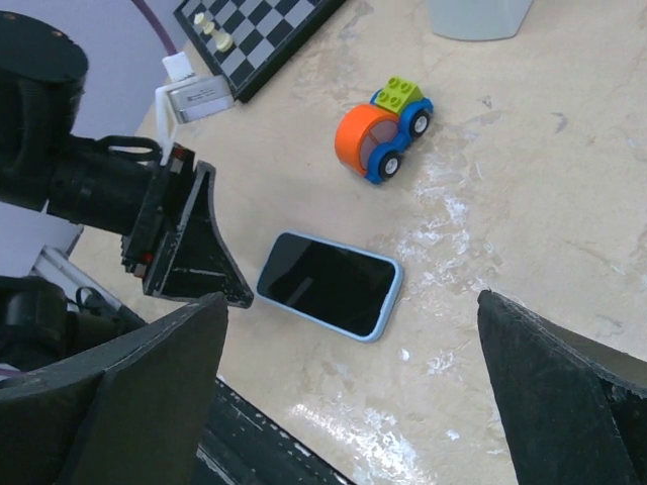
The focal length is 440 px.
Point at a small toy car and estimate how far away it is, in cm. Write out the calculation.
Pixel: (387, 121)
Opposite edges: (352, 169), (414, 83)
Apparent span = sqrt((414 - 352)^2 + (169 - 83)^2) = 106 px
Physical span: about 9.6 cm
Distance = focal length * physical span / apparent span = 440 * 9.6 / 106 = 39.8 cm
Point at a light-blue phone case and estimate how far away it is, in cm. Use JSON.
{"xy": [390, 298], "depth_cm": 37.4}
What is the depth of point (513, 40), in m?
0.407
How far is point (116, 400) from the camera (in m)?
0.085
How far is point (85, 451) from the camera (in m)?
0.075
